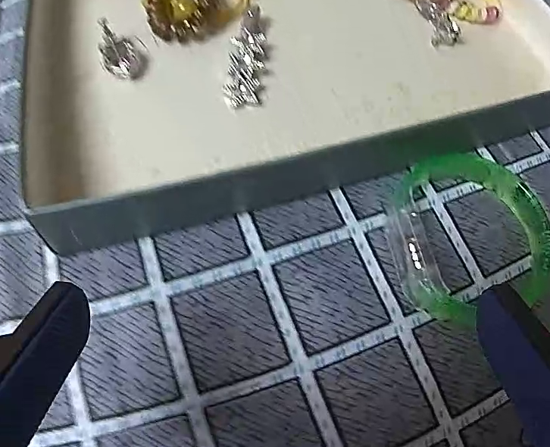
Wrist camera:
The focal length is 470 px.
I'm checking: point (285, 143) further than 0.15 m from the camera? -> Yes
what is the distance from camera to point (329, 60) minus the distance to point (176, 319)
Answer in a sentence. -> From the camera, point (329, 60) is more distant than point (176, 319) by 0.060 m.
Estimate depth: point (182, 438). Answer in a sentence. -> Seen from the camera, point (182, 438) lies at a depth of 0.142 m.
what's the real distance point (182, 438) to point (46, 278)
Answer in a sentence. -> A string stretched from point (182, 438) to point (46, 278) would measure 0.078 m.
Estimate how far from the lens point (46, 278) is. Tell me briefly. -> Measured from the camera, point (46, 278) is 0.164 m away.
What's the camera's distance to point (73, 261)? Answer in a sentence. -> Seen from the camera, point (73, 261) lies at a depth of 0.168 m.
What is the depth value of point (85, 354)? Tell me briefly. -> The depth at point (85, 354) is 0.153 m.
